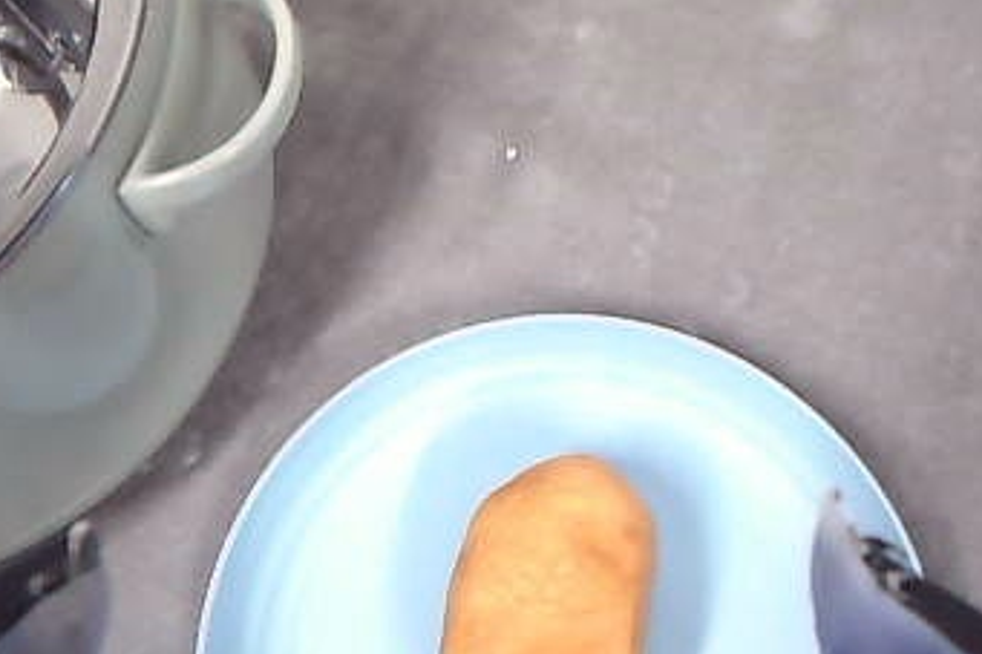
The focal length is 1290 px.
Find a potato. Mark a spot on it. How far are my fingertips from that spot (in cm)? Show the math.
Where the fingertips would meet: pixel (465, 560), depth ~ 13.4 cm
Potato: pixel (542, 632), depth ~ 32.1 cm
Ahead = object depth - fingertip depth = 32.1 - 13.4 = 18.7 cm
Right of the fingertips ~ 1.9 cm
Down from the fingertips ~ 5.4 cm
Distance = sqrt(ahead**2 + right**2 + down**2) = sqrt(18.7**2 + 1.9**2 + 5.4**2) = 19.6 cm
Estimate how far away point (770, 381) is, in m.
0.372
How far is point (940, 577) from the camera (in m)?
0.370
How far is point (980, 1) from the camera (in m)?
0.445
